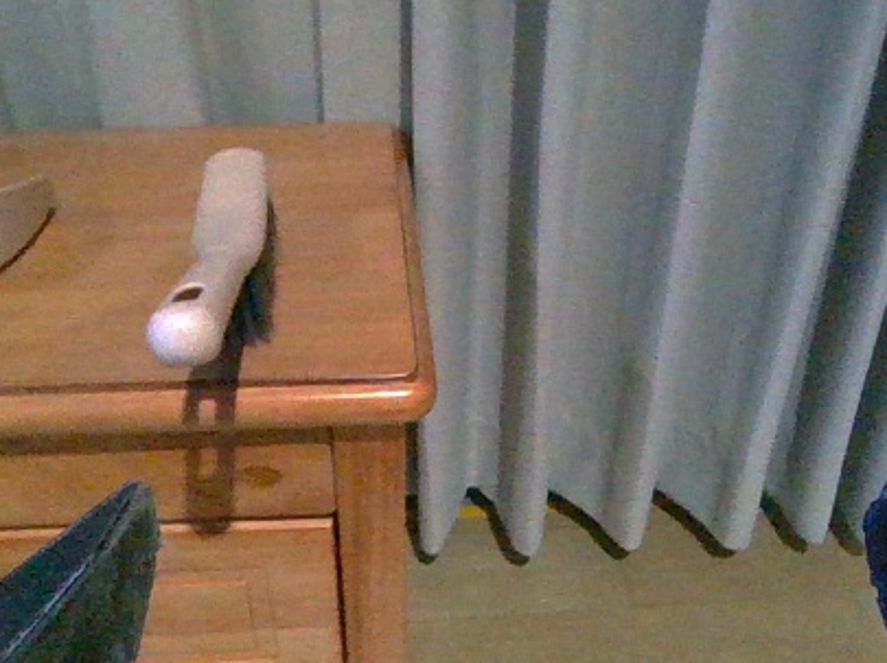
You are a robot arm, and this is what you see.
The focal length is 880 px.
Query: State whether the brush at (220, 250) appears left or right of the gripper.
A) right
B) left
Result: B
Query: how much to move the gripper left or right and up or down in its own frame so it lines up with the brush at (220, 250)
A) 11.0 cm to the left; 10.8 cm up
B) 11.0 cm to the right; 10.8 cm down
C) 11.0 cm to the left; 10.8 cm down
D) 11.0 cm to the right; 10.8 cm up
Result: C
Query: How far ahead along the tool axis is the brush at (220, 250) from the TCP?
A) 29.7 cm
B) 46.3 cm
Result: A
